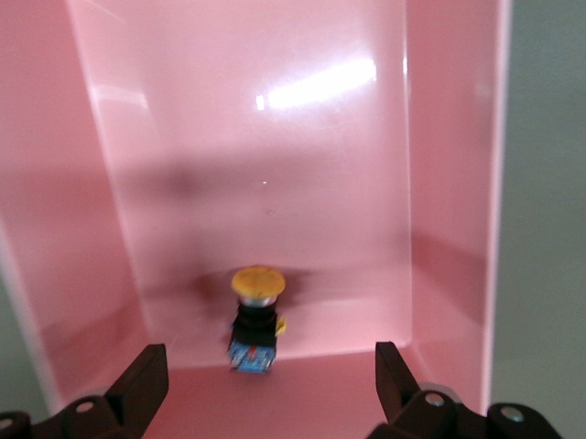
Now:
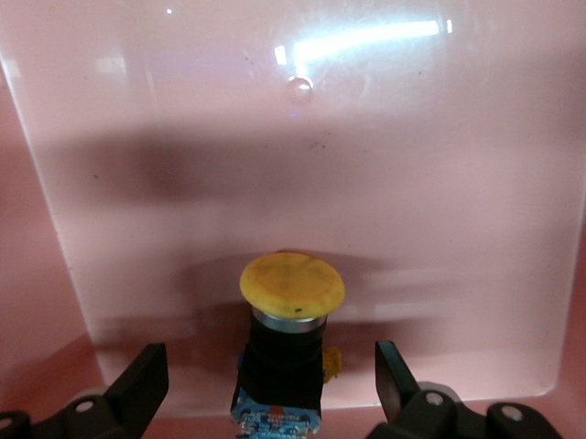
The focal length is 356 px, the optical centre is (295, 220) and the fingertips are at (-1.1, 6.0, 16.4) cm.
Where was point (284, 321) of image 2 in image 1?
[254, 301]
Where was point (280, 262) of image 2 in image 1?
[252, 271]
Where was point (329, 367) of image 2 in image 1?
[279, 327]
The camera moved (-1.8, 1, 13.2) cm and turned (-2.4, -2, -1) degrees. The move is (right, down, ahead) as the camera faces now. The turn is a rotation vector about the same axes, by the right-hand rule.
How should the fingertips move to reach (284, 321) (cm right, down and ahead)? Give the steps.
In image 1: (254, 301)
Lens distortion: small
Corrected for the turn = (254, 301) rotated by (2.4, 2, 1) degrees = (266, 285)
Disparity in y = 285 - 321 = -36 px
Pixels from centre = 285 - 220 = 65 px
Depth = (focal length × move down - pixels from centre × move ahead) / disparity = (356 × 1 - 65 × 13.2) / (-36) = (356 - 858) / (-36) = -502 / (-36) = 13.9 cm
Right of the camera = (x - centre x) × depth / focal length = (284 - 295) × 13.9 / 356 = -0.4 cm
Down from the camera = (y - centre y) × depth / focal length = (321 - 220) × 13.9 / 356 = 3.9 cm
Offset = (right, down, depth) - fingertips = (-0.4, 3.9, 13.9) - (-1.1, 6.0, 16.4) = (0.7, -2.1, -2.5) cm
If I closed now, would that point be between the fingertips? no
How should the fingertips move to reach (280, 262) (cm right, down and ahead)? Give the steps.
In image 1: (252, 271)
Lens distortion: small
Corrected for the turn = (252, 271) rotated by (2.4, 2, 1) degrees = (264, 255)
Disparity in x = 264 - 280 = -16 px
Pixels from centre = 264 - 295 = -31 px
Depth = (focal length × move right - pixels from centre × move ahead) / disparity = (356 × (-1.8) - (-31) × 13.2) / (-16) = (-640.8 - (-409.2)) / (-16) = -231.6 / (-16) = 14.5 cm
Right of the camera = (x - centre x) × depth / focal length = (280 - 295) × 14.5 / 356 = -0.6 cm
Down from the camera = (y - centre y) × depth / focal length = (262 - 220) × 14.5 / 356 = 1.7 cm
Offset = (right, down, depth) - fingertips = (-0.6, 1.7, 14.5) - (-1.1, 6.0, 16.4) = (0.5, -4.3, -1.9) cm
If I closed now, would that point be between the fingertips? no
